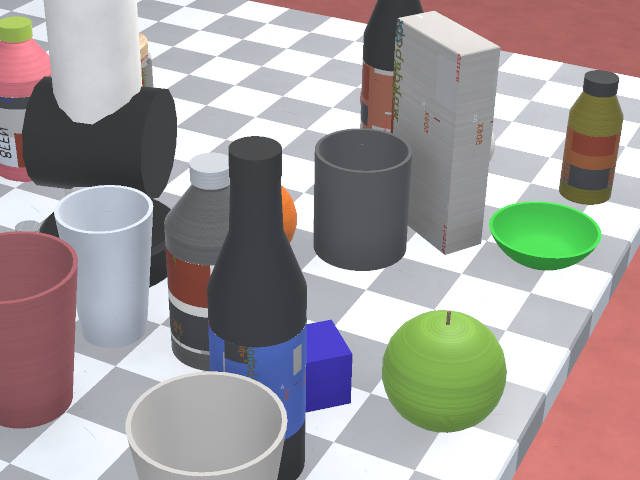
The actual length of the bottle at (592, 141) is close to 121 mm.
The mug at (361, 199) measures 77 mm across.
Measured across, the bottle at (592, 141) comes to 47 mm.
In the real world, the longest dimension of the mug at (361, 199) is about 121 mm.
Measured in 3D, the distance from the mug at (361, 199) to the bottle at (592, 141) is 238 mm.
